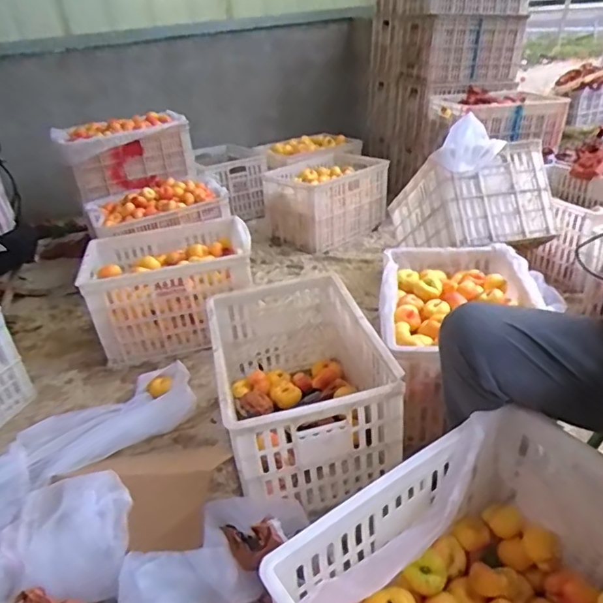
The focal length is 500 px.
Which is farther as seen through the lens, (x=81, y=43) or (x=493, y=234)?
(x=81, y=43)

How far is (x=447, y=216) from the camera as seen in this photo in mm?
1408

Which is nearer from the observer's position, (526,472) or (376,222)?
(526,472)

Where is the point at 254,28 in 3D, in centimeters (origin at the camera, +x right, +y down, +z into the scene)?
(-22.1, -129.4, 237.5)

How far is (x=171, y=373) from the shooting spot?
4.523ft

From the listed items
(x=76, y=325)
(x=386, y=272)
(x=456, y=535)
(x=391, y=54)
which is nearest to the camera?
(x=456, y=535)

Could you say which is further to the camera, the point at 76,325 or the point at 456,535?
the point at 76,325

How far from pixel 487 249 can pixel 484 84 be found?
1241mm

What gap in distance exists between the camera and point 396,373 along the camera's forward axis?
91.2cm

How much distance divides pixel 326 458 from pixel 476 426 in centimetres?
29.3

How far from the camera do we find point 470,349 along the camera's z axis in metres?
0.780

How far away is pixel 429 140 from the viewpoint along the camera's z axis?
2.262m

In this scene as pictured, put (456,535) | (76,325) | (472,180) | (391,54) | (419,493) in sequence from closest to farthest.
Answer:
(419,493), (456,535), (472,180), (76,325), (391,54)

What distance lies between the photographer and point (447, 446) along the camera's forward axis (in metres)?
0.773

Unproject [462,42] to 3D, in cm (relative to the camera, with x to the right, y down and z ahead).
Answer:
(68.1, -109.8, 212.3)

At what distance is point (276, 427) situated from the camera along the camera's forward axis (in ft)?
2.876

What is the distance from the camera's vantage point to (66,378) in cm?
141.8

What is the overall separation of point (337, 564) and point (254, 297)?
2.266 ft

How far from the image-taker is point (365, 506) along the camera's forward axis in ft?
2.322

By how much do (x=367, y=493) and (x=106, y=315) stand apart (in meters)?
0.972

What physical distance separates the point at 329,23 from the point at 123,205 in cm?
157.4

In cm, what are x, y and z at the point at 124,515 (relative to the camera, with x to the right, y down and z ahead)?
(-32.0, 38.8, 90.6)

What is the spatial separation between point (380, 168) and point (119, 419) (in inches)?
57.84
